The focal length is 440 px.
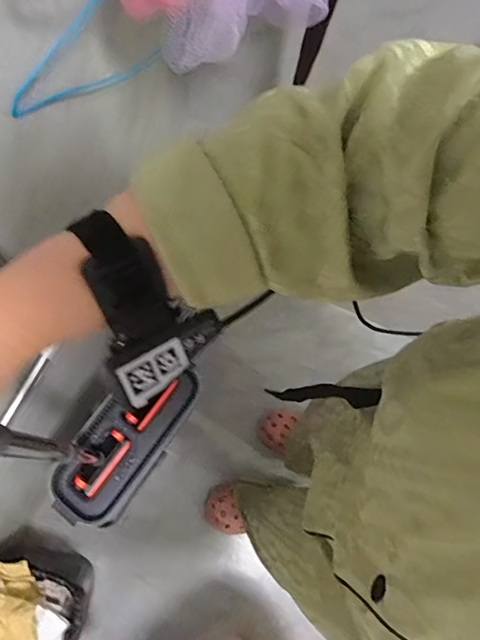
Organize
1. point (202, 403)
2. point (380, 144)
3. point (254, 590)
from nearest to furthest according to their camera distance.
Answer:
point (380, 144) < point (254, 590) < point (202, 403)

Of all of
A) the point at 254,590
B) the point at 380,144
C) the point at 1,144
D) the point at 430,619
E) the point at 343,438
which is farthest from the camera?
the point at 254,590

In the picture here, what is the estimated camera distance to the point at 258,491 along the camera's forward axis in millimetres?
1197

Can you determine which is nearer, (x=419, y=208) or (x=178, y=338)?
(x=419, y=208)

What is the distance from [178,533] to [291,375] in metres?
0.533

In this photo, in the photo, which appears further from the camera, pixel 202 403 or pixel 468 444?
pixel 202 403

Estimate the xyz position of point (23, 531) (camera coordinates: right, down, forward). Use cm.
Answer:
(-55.2, 53.3, 114.2)

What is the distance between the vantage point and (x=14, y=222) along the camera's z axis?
49.5 cm

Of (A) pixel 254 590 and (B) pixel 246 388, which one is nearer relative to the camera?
(A) pixel 254 590

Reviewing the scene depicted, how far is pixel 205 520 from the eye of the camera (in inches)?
47.68

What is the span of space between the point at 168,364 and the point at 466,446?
0.150 metres

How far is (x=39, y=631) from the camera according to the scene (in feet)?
2.769

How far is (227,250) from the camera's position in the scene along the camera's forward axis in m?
0.225

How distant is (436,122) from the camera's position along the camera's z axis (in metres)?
0.195

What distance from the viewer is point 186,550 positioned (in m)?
1.227

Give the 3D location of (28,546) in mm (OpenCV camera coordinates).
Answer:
(-535, 564, 1134)

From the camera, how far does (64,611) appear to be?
0.938 meters

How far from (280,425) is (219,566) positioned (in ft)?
1.251

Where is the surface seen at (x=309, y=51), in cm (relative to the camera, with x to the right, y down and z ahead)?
(9.1, -35.5, 56.3)

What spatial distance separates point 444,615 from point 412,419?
0.094 meters

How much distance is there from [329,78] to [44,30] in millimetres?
392

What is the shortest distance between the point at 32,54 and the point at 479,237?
1.352ft

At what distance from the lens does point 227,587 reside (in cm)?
120.4
